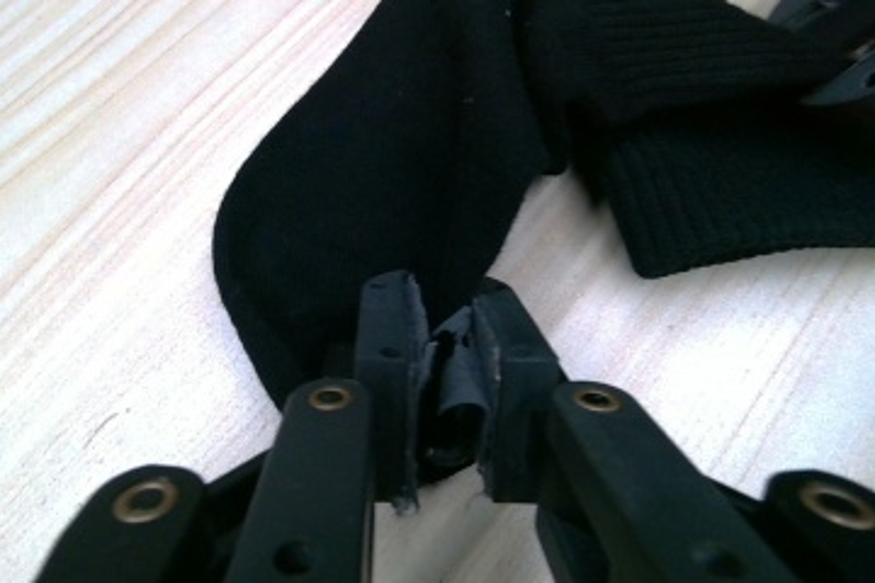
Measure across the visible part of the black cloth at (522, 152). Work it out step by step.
Actual span ≈ 12.4 cm
Endpoints: (215, 231), (835, 73)
Span in pixels = √((835 - 215)² + (231 - 73)²) = 640 px
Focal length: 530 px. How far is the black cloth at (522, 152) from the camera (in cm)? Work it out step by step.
Distance = focal length × actual span / span in pixels = 530 × 12.4 / 640 = 10.3 cm
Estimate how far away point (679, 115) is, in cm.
10.3
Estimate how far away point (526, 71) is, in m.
0.111
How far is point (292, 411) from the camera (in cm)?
6.8
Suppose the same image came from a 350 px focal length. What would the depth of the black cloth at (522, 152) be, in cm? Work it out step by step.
Distance = focal length × actual span / span in pixels = 350 × 12.4 / 640 = 6.8 cm
